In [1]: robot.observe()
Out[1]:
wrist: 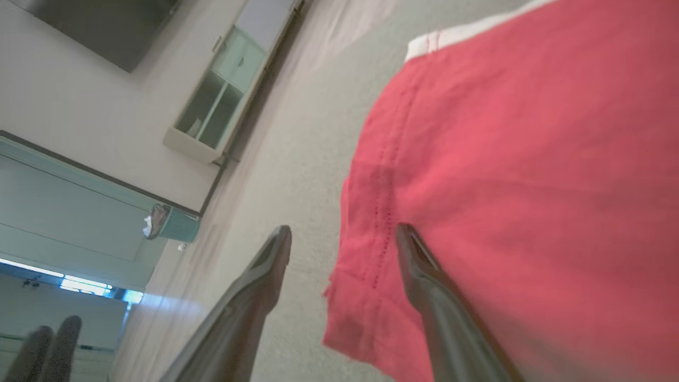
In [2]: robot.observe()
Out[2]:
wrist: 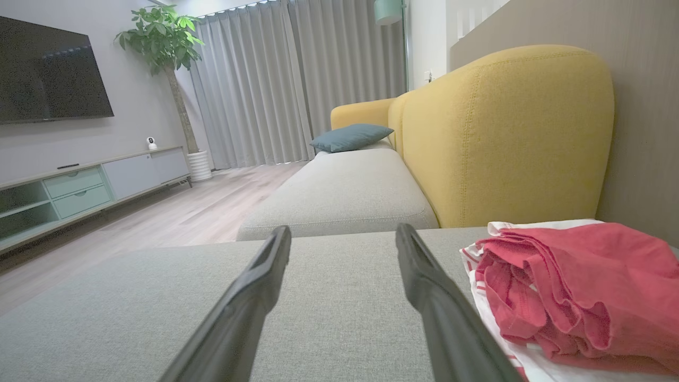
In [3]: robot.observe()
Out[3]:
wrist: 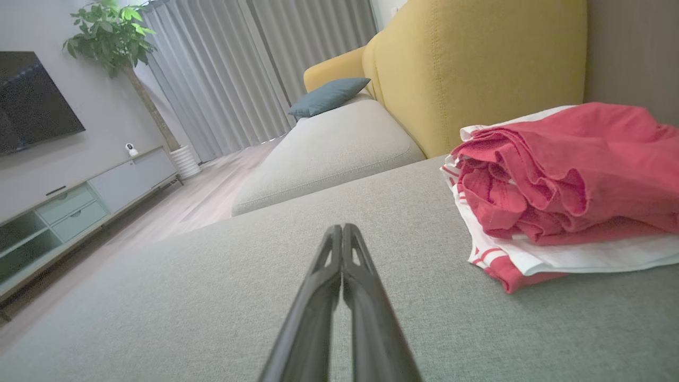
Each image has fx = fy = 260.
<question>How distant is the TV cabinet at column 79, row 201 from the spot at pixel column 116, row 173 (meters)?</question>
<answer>I get 0.43 m.</answer>
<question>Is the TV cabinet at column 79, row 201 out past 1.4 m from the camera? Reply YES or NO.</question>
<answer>YES</answer>
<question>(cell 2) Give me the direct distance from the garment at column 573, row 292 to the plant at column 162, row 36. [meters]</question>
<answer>3.83 m or so.</answer>
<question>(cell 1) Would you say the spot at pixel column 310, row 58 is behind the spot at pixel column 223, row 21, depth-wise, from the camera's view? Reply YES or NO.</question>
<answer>NO</answer>
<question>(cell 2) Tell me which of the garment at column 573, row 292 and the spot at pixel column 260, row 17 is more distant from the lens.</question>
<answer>The spot at pixel column 260, row 17, it's more distant.</answer>
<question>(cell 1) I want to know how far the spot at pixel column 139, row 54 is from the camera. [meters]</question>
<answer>Maybe 1.79 m.</answer>
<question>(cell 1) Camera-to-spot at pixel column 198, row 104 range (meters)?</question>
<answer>Depth: 1.85 m.</answer>
